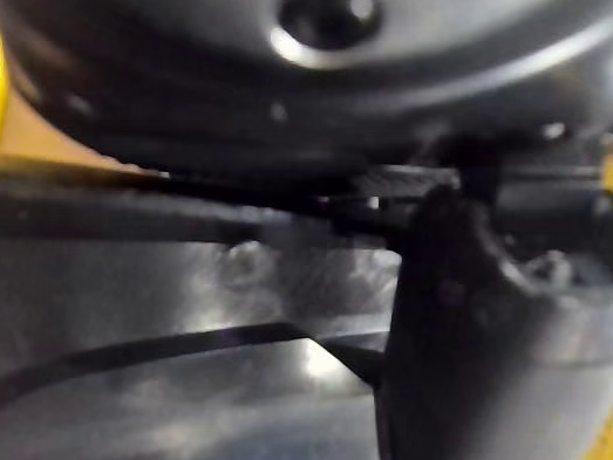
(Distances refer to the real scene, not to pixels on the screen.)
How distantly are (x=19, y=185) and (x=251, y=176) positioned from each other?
0.138 feet

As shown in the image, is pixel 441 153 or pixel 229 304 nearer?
pixel 441 153

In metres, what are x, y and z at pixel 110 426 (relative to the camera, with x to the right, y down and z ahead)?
(-0.045, 0.046, 0.080)

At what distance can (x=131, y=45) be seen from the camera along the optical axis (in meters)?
0.049

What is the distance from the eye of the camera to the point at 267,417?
0.293 ft

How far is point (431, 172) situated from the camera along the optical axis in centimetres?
6.1

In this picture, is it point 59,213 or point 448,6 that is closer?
point 448,6

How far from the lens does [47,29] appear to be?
0.050 m

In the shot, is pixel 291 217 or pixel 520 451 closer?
pixel 520 451

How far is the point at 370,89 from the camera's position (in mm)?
48

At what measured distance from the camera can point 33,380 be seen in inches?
2.91

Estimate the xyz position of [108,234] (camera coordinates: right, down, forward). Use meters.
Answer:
(-0.039, 0.001, 0.072)

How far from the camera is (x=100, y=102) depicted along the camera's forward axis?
0.057m

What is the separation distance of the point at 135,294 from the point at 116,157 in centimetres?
2.8

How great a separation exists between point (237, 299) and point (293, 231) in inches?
0.82

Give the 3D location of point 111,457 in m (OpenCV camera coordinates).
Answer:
(-0.046, 0.054, 0.081)

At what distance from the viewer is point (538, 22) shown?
0.140 ft

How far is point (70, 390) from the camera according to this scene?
0.076 meters

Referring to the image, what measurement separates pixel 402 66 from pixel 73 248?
6.7cm

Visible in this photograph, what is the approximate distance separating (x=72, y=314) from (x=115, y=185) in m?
0.028

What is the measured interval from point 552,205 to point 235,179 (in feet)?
0.175
